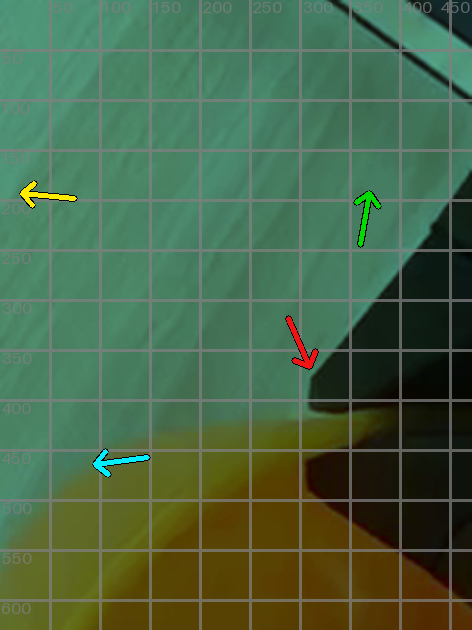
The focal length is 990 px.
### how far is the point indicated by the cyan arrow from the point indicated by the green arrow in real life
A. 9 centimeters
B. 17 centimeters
A

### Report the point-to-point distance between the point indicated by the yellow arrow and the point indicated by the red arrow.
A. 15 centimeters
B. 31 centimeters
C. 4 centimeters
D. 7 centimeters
D

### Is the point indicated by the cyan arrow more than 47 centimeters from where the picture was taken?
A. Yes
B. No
B

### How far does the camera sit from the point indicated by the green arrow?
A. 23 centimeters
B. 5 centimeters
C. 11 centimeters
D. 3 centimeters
A

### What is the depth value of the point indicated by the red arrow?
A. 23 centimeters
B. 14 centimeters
A

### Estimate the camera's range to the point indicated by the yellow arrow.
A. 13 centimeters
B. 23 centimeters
B

